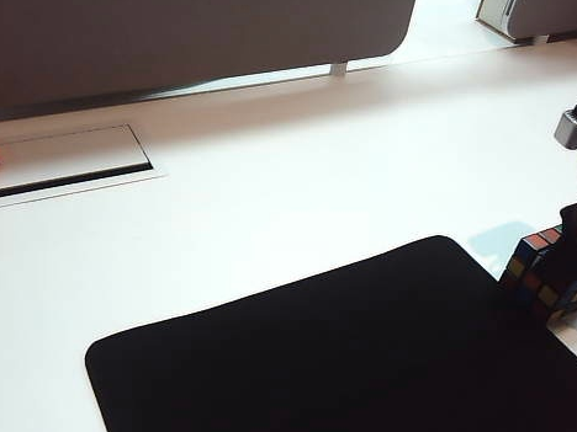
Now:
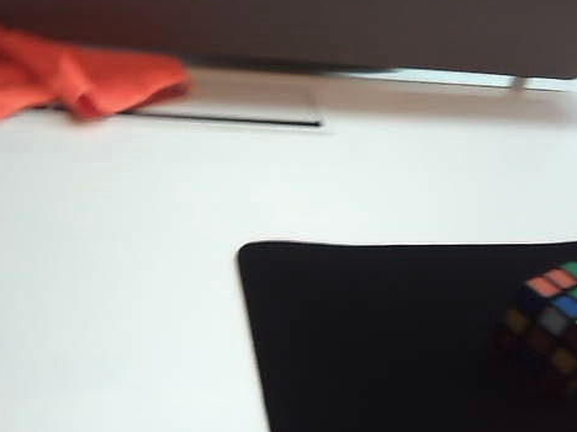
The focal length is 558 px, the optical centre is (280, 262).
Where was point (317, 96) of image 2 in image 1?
[142, 130]
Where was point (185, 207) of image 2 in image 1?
[19, 312]
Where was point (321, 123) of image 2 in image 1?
[150, 164]
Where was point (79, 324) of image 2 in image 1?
out of view
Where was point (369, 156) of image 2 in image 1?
[206, 194]
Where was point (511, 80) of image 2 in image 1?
[330, 67]
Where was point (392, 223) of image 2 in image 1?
[239, 269]
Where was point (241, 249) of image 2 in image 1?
[87, 352]
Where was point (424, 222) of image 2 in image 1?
[270, 258]
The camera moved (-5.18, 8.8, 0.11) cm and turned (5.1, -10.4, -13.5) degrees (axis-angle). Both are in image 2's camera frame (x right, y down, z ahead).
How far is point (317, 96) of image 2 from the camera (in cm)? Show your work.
Match in image 1: (142, 130)
Lens distortion: small
With the camera's turn undone = (142, 130) rotated by (-5.1, 10.4, 13.5) degrees = (274, 168)
Shift in y = 168 - 96 = 72 px
Pixels from centre = 168 - 262 = -94 px
Depth = (focal length · move down - pixels from centre · move ahead) / shift = (558 · 8.8 - (-94) · 0.11) / 72 = (4910.4 - (-10.34)) / 72 = 4920.74 / 72 = 68.3 cm
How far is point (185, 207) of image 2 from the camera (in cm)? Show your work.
Match in image 1: (19, 312)
Lens distortion: small
With the camera's turn undone = (19, 312) rotated by (-5.1, 10.4, 13.5) degrees = (122, 310)
Shift in y = 310 - 207 = 103 px
Pixels from centre = 310 - 262 = 48 px
Depth = (focal length · move down - pixels from centre · move ahead) / shift = (558 · 8.8 - 48 · 0.11) / 103 = (4910.4 - 5.28) / 103 = 4905.12 / 103 = 47.6 cm
